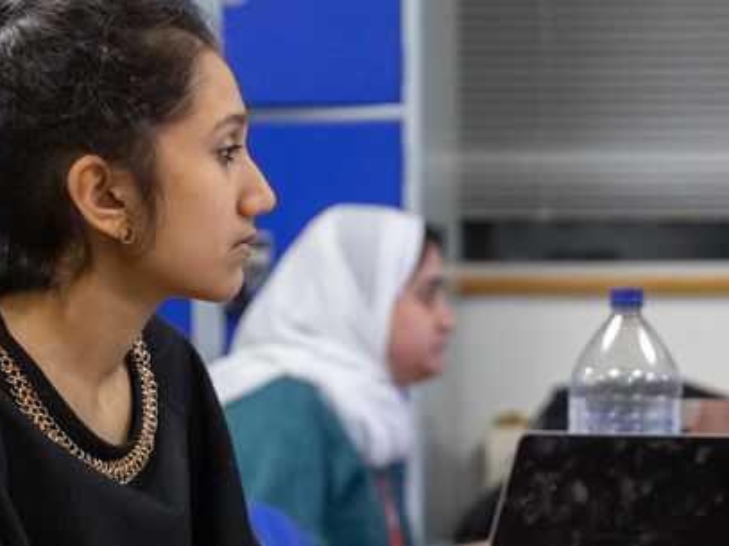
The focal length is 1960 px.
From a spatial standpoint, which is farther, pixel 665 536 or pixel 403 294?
pixel 403 294

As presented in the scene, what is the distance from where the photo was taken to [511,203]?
3972 millimetres

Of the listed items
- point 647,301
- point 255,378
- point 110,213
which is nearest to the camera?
point 110,213

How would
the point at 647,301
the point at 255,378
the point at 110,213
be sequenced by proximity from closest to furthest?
the point at 110,213
the point at 255,378
the point at 647,301

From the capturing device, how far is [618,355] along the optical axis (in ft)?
7.34

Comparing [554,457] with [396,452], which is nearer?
[554,457]

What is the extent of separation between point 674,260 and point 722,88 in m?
0.37

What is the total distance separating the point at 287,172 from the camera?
3.44m

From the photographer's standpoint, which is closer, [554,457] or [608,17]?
[554,457]

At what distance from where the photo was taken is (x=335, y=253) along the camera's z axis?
294 centimetres

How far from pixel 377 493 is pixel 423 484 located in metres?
0.82

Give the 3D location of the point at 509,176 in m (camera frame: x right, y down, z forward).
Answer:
(0.29, -0.20, 3.97)

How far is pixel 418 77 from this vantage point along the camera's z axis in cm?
338

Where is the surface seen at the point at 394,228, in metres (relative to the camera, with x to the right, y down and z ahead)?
(0.05, -0.07, 2.99)

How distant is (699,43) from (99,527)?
290 centimetres

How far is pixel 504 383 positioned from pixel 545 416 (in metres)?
1.54

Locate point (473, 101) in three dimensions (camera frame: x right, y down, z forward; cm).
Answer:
(22, -35, 396)

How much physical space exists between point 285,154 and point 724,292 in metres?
1.00

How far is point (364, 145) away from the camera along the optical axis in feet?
11.2

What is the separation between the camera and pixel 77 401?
124cm

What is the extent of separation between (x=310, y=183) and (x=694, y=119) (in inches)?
36.0

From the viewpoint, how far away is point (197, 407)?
142 cm

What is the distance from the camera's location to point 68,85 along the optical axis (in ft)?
3.95
